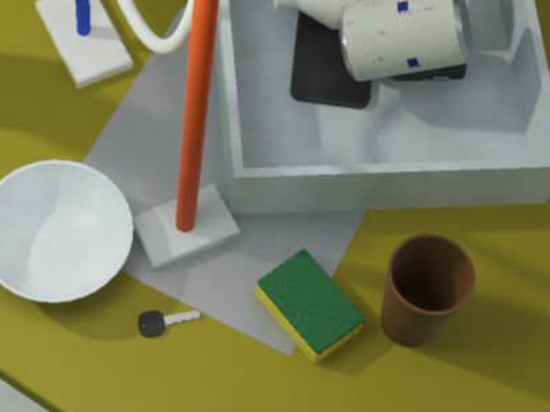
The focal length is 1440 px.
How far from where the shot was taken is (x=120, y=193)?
1284mm

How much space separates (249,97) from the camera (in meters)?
1.390

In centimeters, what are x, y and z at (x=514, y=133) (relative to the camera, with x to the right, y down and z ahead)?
(23.0, -7.0, 140.1)

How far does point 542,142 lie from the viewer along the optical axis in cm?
134.9

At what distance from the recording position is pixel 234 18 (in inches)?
56.28

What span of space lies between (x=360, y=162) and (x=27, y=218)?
317 mm

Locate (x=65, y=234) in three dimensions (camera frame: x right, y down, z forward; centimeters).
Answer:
(-19.1, 2.6, 130.7)

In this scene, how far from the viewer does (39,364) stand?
4.118 feet

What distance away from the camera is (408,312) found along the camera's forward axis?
120.9 cm

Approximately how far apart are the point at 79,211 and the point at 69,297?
0.355 feet

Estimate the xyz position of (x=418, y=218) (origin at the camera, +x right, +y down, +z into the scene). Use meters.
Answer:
(0.133, 0.011, 1.354)

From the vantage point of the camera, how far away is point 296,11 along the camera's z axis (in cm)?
144.0

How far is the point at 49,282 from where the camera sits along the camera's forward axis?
128.4cm

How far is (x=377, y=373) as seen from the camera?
4.207ft
